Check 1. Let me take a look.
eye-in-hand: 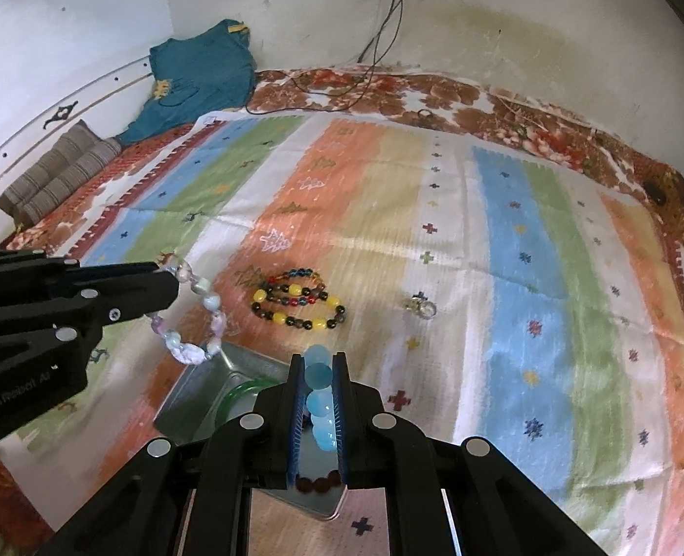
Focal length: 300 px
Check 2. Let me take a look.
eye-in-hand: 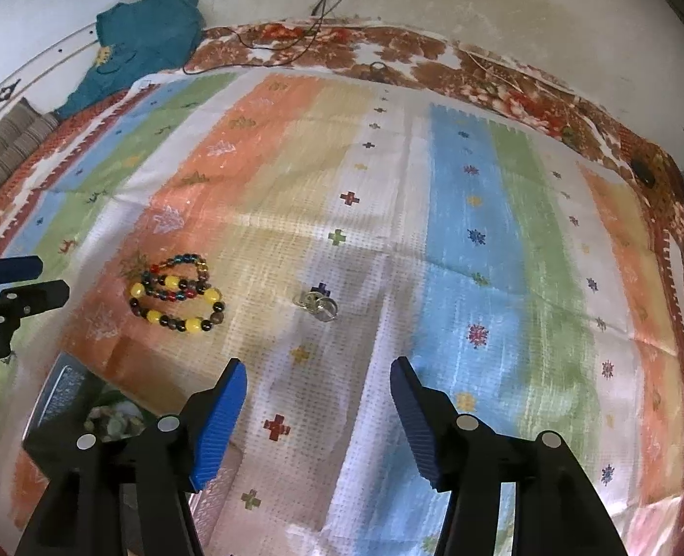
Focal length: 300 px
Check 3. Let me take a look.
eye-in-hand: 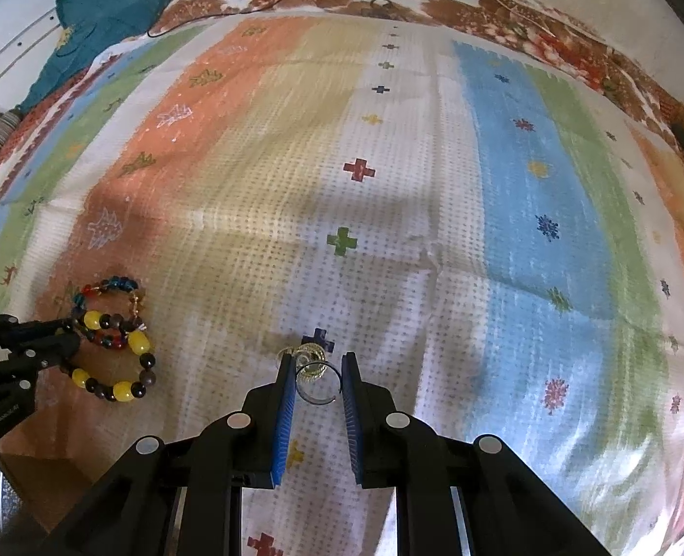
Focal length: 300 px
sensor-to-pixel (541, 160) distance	209 millimeters
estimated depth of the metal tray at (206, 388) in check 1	221 millimeters
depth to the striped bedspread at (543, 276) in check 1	338 millimeters
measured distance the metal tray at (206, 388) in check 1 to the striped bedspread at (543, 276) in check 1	413 millimeters
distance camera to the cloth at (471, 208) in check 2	325 millimeters
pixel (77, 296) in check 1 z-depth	73 millimeters
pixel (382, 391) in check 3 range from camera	95 millimeters
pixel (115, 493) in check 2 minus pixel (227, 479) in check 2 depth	-113 millimeters
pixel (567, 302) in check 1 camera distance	310 millimeters
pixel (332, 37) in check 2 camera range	620 millimeters
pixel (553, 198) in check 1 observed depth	465 millimeters
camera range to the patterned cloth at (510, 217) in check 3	180 millimeters
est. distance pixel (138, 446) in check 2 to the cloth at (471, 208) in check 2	362 millimeters
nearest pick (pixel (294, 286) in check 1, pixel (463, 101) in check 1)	pixel (294, 286) in check 1
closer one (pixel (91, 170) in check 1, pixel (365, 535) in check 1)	pixel (365, 535) in check 1
